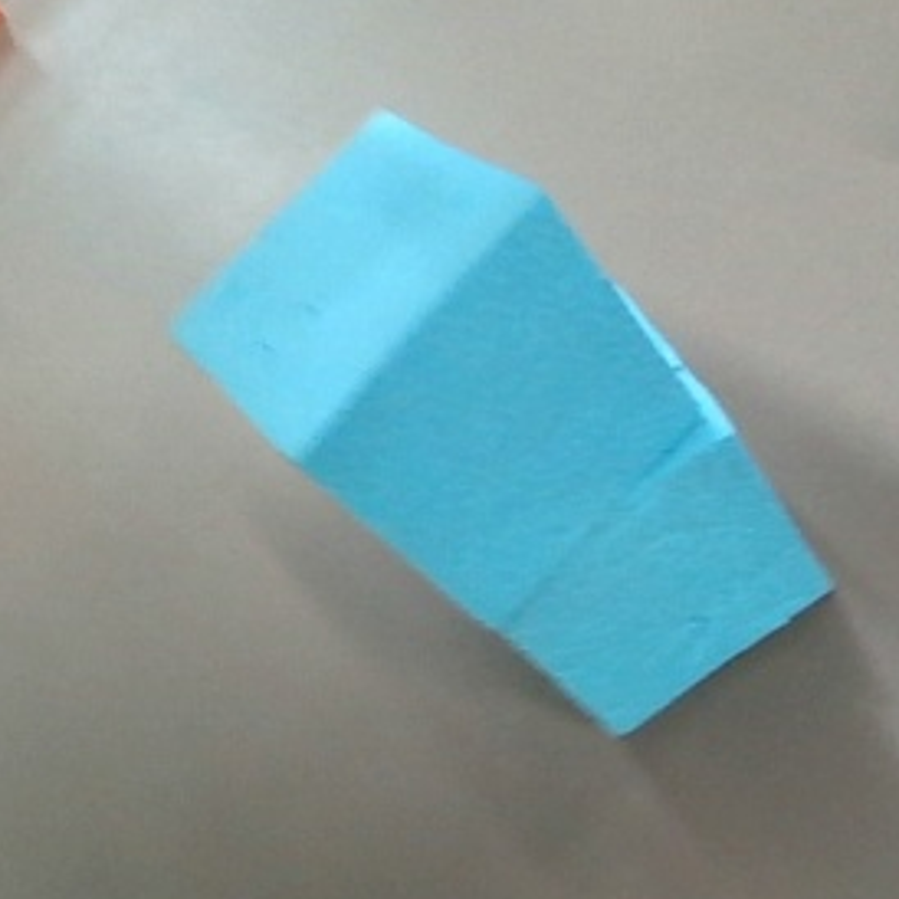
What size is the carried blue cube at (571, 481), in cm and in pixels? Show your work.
Real size: about 13.1 cm
Edges: (293, 203), (741, 651)
Size in the image = sqrt((741 - 293)^2 + (651 - 203)^2) = 634 px
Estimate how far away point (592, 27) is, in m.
0.454
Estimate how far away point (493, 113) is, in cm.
45.5
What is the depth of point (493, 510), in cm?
22.8
